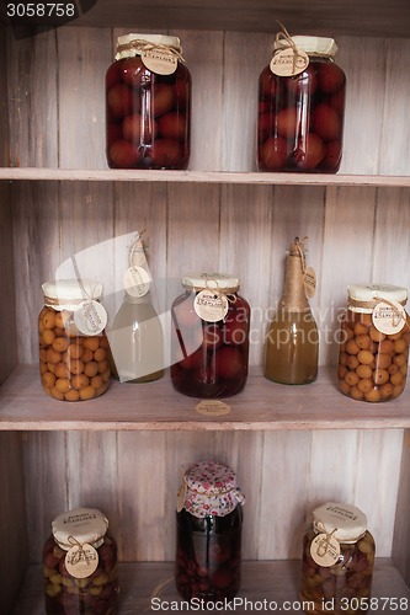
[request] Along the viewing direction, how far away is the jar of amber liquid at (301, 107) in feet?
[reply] Approximately 4.0 feet.
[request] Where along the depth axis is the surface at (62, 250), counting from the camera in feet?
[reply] Approximately 4.7 feet.
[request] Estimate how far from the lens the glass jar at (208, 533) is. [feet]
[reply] Approximately 4.5 feet.
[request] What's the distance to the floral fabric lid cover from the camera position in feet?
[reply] Approximately 4.5 feet.
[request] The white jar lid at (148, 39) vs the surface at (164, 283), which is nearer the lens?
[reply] The white jar lid at (148, 39).
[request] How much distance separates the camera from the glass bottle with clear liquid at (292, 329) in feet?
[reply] Approximately 4.5 feet.
